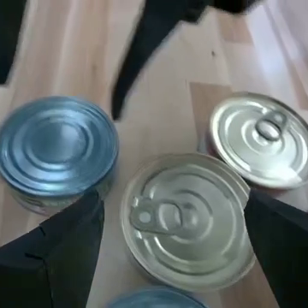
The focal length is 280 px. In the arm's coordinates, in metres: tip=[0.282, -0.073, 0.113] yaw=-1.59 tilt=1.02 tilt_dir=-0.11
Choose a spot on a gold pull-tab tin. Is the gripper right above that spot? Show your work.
Gold pull-tab tin: at (187, 217)
Going straight down, the gripper lands at: (151, 252)
Error right in the picture: about 0.022 m
Error up in the picture: about 0.022 m
Picture right, in the arm's axes = (cos(yaw), sin(yaw)) = (cos(-1.59), sin(-1.59)) = (-0.019, -1.000)
Picture up, in the arm's axes = (-sin(yaw), cos(yaw)) = (1.000, -0.019)
Move = error right * picture right + error up * picture up = 0.022 * (-0.019, -1.000) + 0.022 * (1.000, -0.019) = (0.022, -0.022) m
Target = tip + move = (0.282, -0.073) + (0.022, -0.022) = (0.304, -0.095) m
Distance to move = sqrt(0.022^2 + (-0.022)^2) = 0.031 m
Lined up (within 0.02 m)? 0.031 >= 0.02, so no
